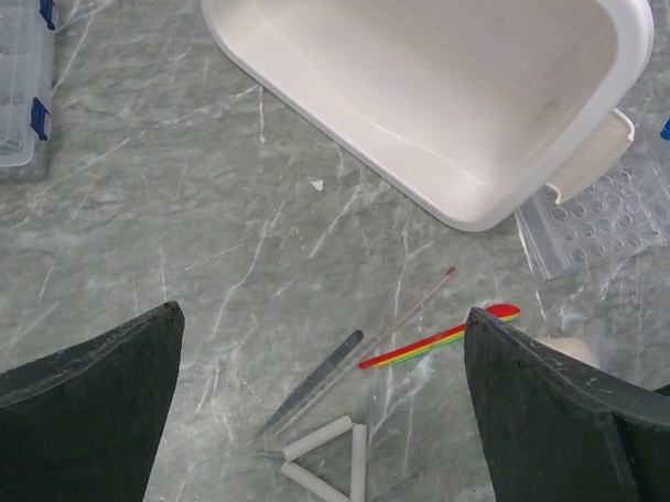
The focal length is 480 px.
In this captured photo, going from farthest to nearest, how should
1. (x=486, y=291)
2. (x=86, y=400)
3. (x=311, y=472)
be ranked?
1. (x=486, y=291)
2. (x=311, y=472)
3. (x=86, y=400)

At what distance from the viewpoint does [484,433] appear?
12.5 centimetres

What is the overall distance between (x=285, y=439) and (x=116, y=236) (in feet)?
0.711

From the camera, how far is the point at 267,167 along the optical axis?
1.418ft

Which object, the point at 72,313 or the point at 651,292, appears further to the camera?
the point at 651,292

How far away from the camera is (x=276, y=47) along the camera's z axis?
0.470 metres

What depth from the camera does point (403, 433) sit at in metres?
0.363

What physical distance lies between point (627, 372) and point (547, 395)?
37.9 centimetres

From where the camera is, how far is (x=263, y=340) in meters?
0.379

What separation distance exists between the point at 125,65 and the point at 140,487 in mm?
441

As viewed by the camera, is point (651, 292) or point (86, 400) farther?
point (651, 292)

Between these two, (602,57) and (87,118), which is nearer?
(602,57)

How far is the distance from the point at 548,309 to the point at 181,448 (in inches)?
12.52

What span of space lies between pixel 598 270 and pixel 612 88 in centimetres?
22.1

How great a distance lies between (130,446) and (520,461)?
89 millimetres

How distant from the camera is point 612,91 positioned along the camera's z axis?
0.831 feet

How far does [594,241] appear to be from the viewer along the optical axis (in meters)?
0.433

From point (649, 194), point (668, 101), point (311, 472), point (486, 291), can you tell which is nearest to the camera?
point (311, 472)

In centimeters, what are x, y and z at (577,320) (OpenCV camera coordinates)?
(21.1, 6.1, 40.6)

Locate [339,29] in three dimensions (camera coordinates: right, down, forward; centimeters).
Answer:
(0.5, -23.0, 49.4)

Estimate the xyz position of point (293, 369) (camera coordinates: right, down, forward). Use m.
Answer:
(-0.032, 0.093, 0.373)

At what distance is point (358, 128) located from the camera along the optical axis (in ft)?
1.479

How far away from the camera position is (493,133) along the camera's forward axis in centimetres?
43.5
